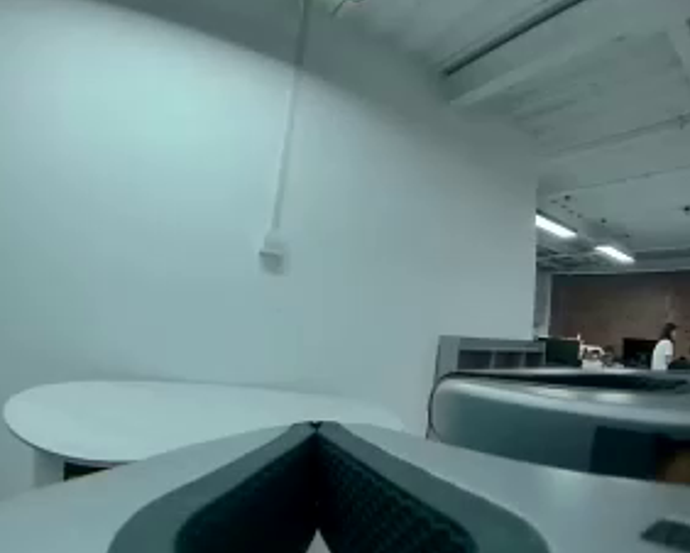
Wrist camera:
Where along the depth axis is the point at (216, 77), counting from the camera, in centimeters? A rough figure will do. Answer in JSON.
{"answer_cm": 134}
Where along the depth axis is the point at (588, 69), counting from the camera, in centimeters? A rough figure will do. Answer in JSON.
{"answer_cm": 180}
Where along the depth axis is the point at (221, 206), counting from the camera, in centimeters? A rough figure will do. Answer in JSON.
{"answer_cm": 136}
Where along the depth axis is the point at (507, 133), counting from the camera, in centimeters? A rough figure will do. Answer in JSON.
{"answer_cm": 239}
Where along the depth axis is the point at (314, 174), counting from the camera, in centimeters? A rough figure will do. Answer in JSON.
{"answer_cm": 158}
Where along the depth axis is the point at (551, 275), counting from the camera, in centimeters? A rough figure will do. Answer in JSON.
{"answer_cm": 609}
